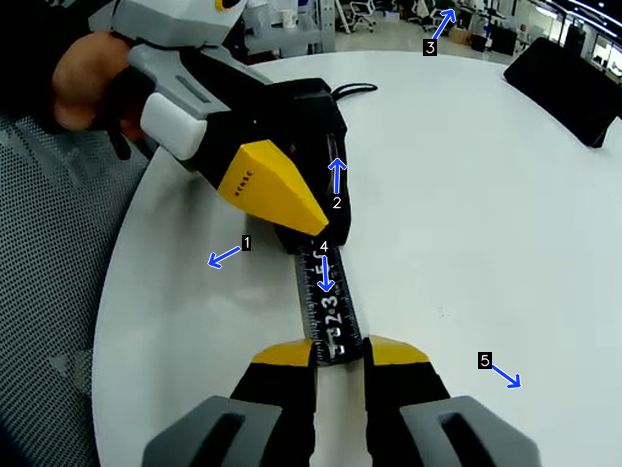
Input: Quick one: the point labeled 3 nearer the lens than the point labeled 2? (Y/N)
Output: N
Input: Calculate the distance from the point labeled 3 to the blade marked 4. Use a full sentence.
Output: Measured point to point, the point labeled 3 and the blade marked 4 are 502.5 centimetres apart.
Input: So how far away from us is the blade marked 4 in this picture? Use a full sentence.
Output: The distance from the camera to the blade marked 4 comes out to 12.7 centimetres.
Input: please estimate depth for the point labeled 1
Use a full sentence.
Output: The point labeled 1 has a depth from the camera of 16.4 centimetres.
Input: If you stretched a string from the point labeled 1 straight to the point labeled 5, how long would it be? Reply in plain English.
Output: Straight-line distance, the point labeled 1 to the point labeled 5: 20.7 centimetres.
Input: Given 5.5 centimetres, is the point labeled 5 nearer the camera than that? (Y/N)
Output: N
